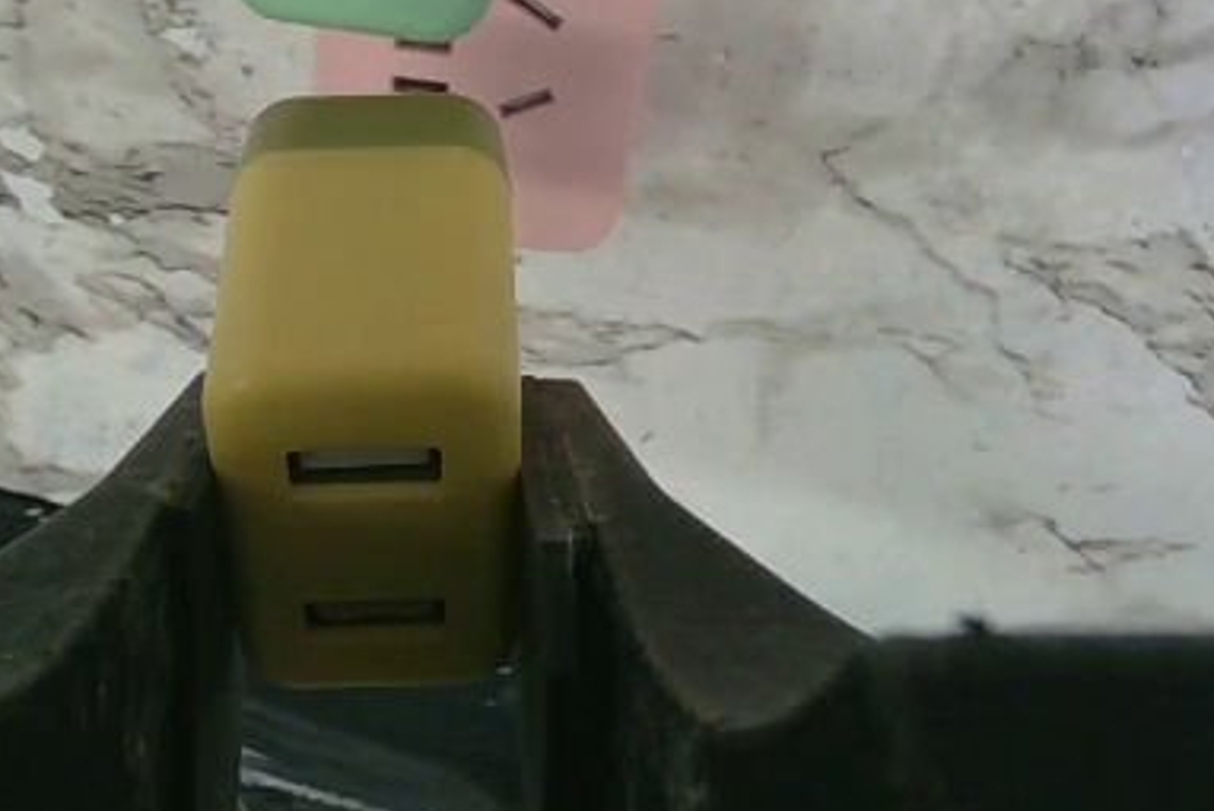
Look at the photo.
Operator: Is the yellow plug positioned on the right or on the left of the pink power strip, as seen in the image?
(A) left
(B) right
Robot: A
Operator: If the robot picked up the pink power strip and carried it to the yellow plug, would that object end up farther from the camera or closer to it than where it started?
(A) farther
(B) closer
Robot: B
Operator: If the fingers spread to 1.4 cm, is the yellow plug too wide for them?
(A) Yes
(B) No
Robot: A
